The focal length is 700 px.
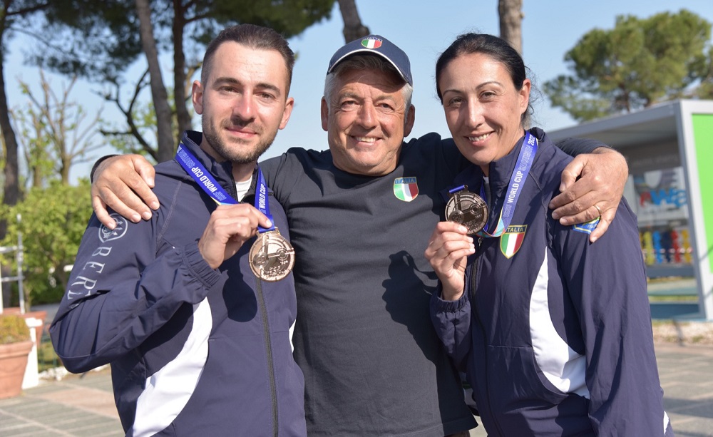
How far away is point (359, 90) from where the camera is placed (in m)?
2.97

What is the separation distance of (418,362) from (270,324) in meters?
0.68

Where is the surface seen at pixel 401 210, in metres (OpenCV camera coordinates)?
(0.19, -0.03, 2.94)

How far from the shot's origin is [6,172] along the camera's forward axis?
1900 cm

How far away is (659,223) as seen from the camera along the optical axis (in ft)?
50.4

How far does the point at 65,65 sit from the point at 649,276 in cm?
1706

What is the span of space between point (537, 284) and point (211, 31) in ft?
52.6

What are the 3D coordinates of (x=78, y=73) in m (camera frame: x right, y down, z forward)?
(-8.17, -4.25, 20.69)

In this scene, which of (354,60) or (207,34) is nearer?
(354,60)

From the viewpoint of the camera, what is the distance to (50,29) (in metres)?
20.7

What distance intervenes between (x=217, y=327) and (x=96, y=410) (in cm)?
647

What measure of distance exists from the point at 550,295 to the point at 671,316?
419 inches

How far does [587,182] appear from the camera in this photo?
237 cm

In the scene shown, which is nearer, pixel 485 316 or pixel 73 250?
pixel 485 316

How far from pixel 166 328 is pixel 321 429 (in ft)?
2.62

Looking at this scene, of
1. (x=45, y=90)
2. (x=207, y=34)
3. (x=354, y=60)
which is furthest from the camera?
(x=45, y=90)

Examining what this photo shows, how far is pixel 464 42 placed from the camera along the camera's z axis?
9.05ft

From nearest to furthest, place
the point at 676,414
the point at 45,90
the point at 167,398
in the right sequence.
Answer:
1. the point at 167,398
2. the point at 676,414
3. the point at 45,90

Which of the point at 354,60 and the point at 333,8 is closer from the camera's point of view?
the point at 354,60

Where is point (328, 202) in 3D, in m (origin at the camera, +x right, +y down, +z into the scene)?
(-0.12, -0.07, 2.95)

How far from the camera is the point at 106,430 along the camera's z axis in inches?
271

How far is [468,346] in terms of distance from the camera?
8.86ft

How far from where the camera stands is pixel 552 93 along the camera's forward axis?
142 feet
